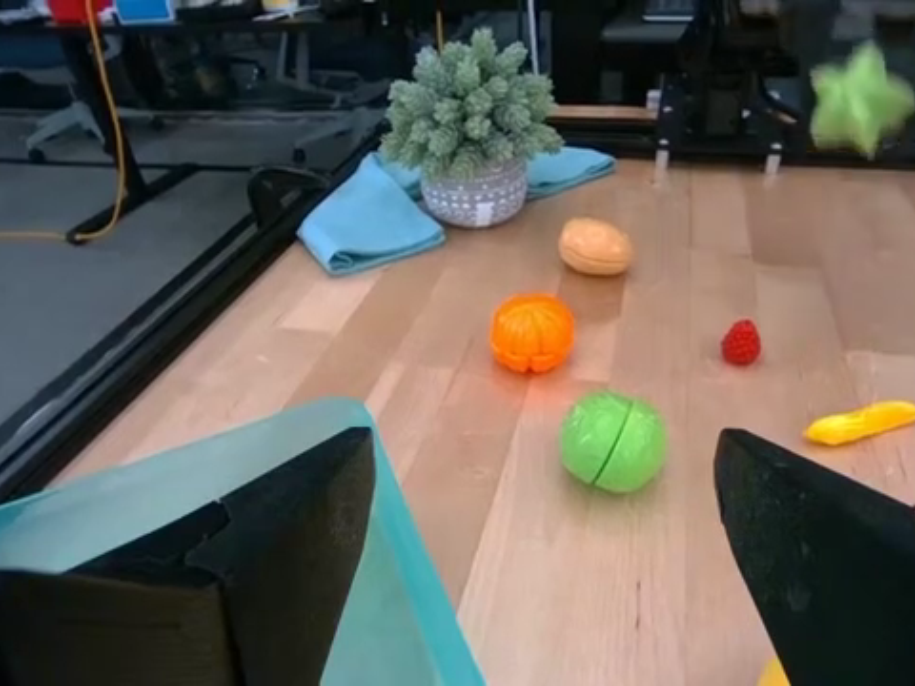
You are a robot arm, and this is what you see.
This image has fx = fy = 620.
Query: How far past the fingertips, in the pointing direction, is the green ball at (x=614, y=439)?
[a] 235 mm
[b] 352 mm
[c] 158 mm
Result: c
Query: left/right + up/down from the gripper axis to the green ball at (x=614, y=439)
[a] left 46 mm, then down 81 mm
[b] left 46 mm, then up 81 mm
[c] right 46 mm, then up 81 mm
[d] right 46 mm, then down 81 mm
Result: d
